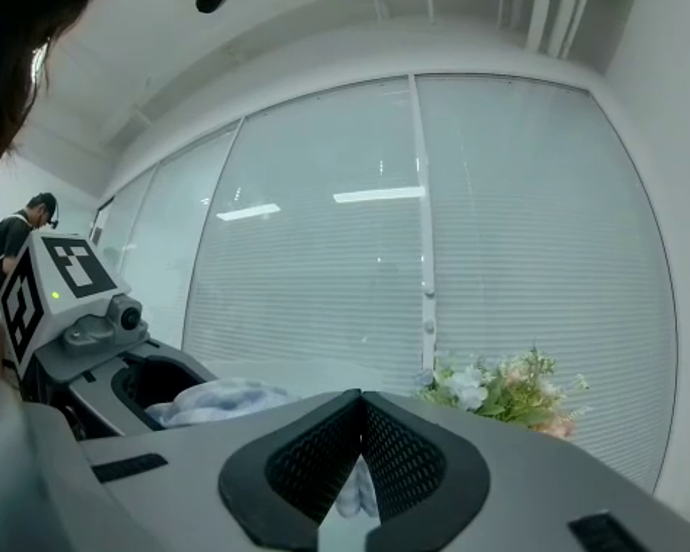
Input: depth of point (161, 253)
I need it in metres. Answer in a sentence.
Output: Point (161, 253) sits 1.037 metres from the camera.
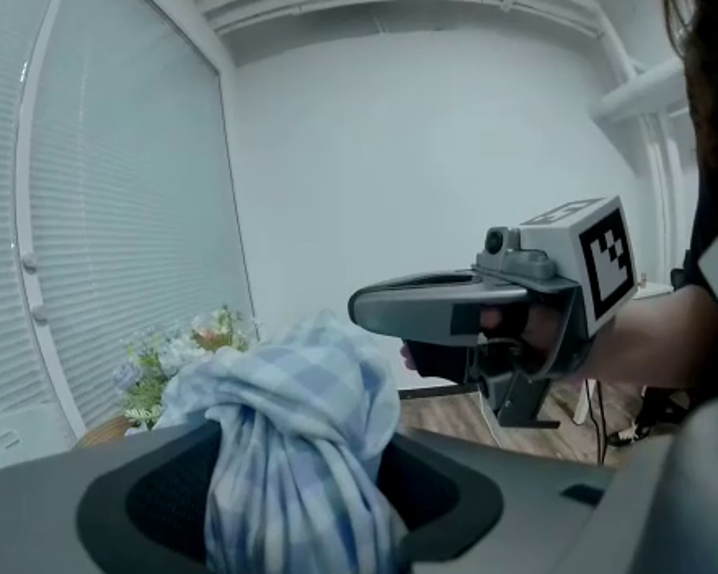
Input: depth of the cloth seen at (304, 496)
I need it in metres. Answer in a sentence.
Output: The cloth seen at (304, 496) sits 0.055 metres from the camera.
